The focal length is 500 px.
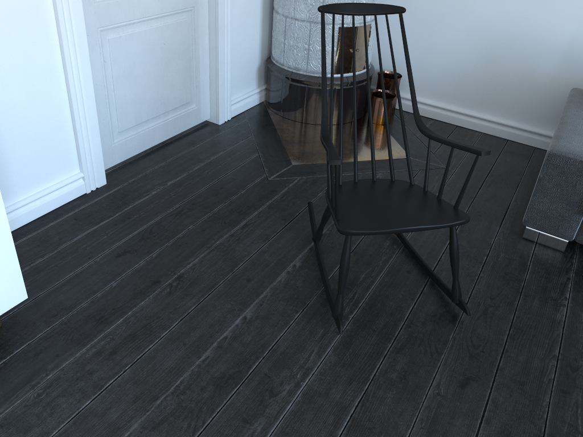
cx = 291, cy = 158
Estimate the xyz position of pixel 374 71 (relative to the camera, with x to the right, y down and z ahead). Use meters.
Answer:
(0.62, -0.65, 3.75)

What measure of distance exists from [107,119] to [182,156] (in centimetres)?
49

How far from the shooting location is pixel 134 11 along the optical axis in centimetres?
252

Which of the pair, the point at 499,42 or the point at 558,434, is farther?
the point at 499,42

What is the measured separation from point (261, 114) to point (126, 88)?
1.09 meters

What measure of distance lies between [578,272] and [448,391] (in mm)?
981

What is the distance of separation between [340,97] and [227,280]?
2.93ft

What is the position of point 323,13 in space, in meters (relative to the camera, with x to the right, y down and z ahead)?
(0.13, -0.60, 2.05)

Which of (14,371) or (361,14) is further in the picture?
(361,14)

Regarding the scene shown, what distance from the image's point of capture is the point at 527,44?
10.3ft

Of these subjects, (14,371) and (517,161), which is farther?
(517,161)

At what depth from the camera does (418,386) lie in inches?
65.4

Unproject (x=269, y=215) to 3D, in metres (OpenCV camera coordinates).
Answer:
(-0.11, 0.28, 2.45)

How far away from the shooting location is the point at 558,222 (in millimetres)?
2284

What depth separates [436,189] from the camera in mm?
2776

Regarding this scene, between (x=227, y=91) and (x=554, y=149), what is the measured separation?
194 centimetres

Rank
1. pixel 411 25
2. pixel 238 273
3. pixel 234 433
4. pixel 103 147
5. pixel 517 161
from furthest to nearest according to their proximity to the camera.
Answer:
pixel 411 25 → pixel 517 161 → pixel 103 147 → pixel 238 273 → pixel 234 433

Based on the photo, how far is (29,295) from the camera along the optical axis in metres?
1.91

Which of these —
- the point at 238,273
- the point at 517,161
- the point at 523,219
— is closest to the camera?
the point at 238,273

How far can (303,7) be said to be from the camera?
309cm

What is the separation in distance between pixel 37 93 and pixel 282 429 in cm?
165

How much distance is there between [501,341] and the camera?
72.9 inches

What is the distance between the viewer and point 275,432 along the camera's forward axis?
1.49 m
